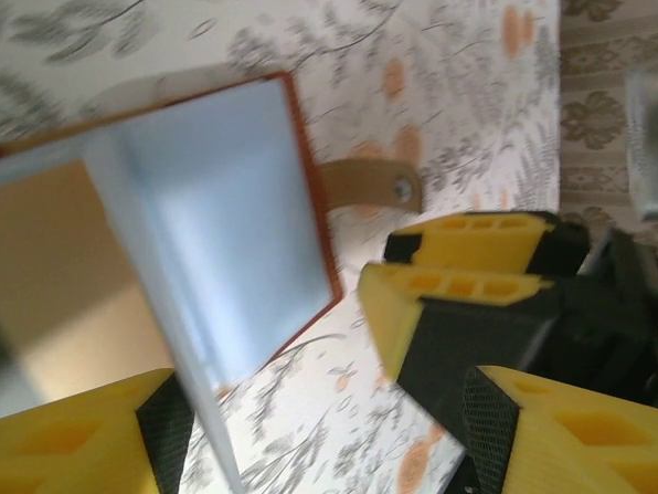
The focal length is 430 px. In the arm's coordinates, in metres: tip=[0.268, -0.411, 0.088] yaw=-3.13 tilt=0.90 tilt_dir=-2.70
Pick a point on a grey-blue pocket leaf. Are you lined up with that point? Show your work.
Grey-blue pocket leaf: at (151, 284)
Spot straight below the gripper: (175, 325)
Error right in the image ≈ -0.007 m
Error up in the image ≈ 0.014 m
Image right, in the arm's axes = (cos(yaw), sin(yaw)) = (cos(-3.13), sin(-3.13)) = (-1.000, -0.012)
Image up, in the arm's axes = (-sin(yaw), cos(yaw)) = (0.012, -1.000)
Move = error right × image right + error up × image up = -0.007 × (-1.000, -0.012) + 0.014 × (0.012, -1.000) = (0.007, -0.014) m
Goal = tip + move = (0.268, -0.411) + (0.007, -0.014) = (0.275, -0.425) m
Length of the move = √(0.007² + (-0.014)²) = 0.016 m
Lined up (within 0.02 m)? 0.016 < 0.02, so yes
